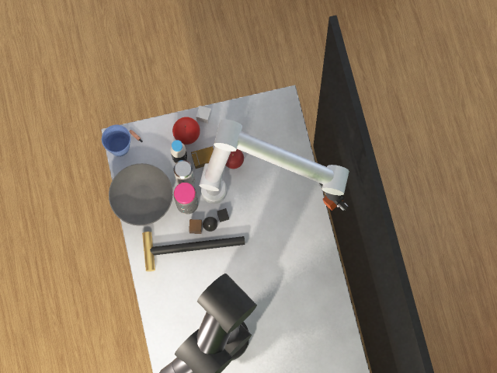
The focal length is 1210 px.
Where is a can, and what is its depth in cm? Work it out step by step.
Position in the image: (184, 172)
Endpoints: (184, 160), (184, 182)
Size in the image = 182 - 160 = 22 px
Actual size ~ 6.1 cm
Distance from the camera = focal length * actual size / size in the image = 1210 * 6.1 / 22 = 335.5 cm
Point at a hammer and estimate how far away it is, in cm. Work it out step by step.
Position in the image: (182, 247)
Endpoints: (144, 252), (244, 242)
Size in the image = sqrt((244 - 144)**2 + (252 - 242)**2) = 100 px
Actual size ~ 28.5 cm
Distance from the camera = focal length * actual size / size in the image = 1210 * 28.5 / 100 = 344.9 cm
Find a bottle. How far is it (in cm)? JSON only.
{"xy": [178, 151], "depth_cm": 340.0}
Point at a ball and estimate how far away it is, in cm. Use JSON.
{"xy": [210, 224], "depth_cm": 341.6}
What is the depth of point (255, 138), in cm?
292.4
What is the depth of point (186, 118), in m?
3.475
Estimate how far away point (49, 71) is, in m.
4.353
